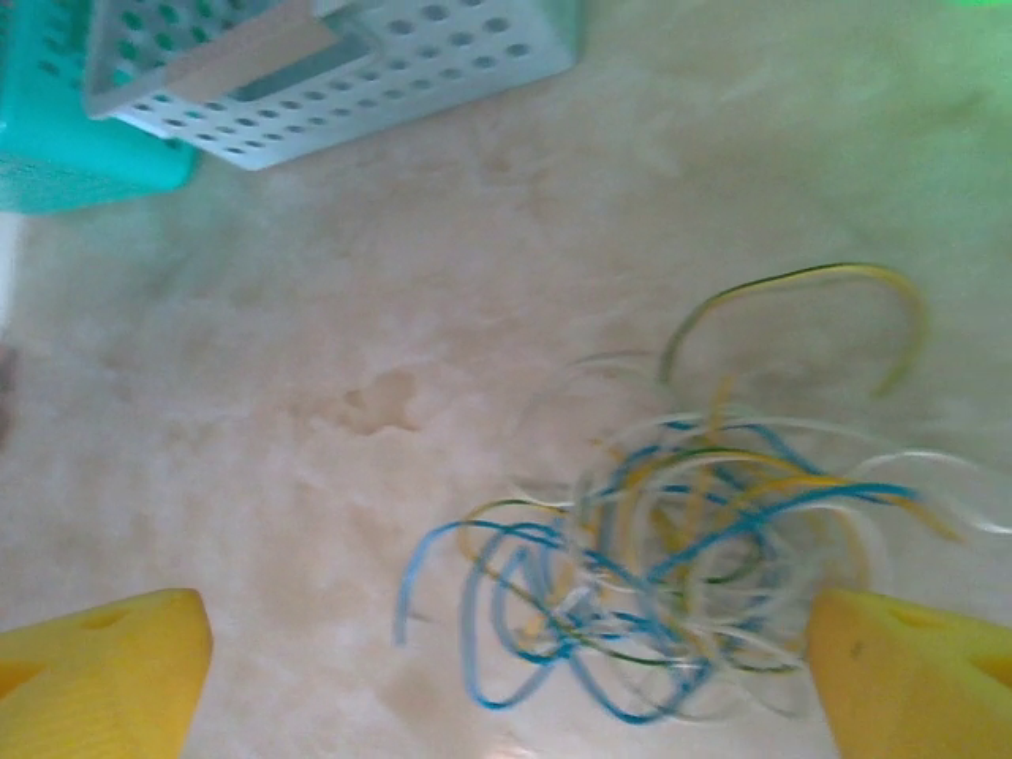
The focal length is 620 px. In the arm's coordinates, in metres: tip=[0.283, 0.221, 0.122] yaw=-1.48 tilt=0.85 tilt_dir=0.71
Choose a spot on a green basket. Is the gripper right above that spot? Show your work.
Green basket: at (65, 162)
Where the gripper would land: (701, 572)
Gap right in the picture ≈ -0.274 m
Gap up in the picture ≈ 0.186 m
Picture right, in the arm's axes = (cos(yaw), sin(yaw)) = (cos(-1.48), sin(-1.48)) = (0.091, -0.996)
Picture up, in the arm's axes = (-sin(yaw), cos(yaw)) = (0.996, 0.091)
Move = gap right × picture right + gap up × picture up = -0.274 × (0.091, -0.996) + 0.186 × (0.996, 0.091) = (0.160, 0.290) m
Target = tip + move = (0.283, 0.221) + (0.160, 0.290) = (0.443, 0.511) m
Length of the move = √(0.160² + 0.290²) = 0.331 m
Lined up (within 0.02 m)? 0.331 ≥ 0.02, so no
